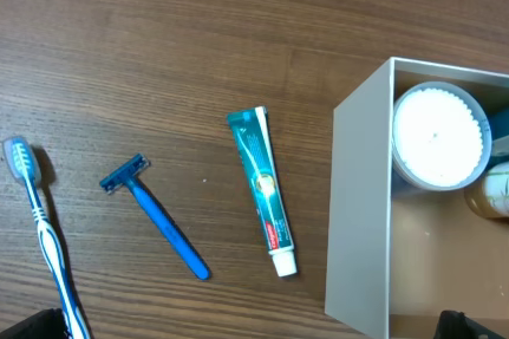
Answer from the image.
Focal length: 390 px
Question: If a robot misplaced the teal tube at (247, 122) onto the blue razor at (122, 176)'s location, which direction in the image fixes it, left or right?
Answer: right

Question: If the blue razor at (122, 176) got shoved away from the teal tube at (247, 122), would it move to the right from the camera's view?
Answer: no

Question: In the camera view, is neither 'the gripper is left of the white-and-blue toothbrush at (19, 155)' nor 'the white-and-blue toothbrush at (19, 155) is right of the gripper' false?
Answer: no

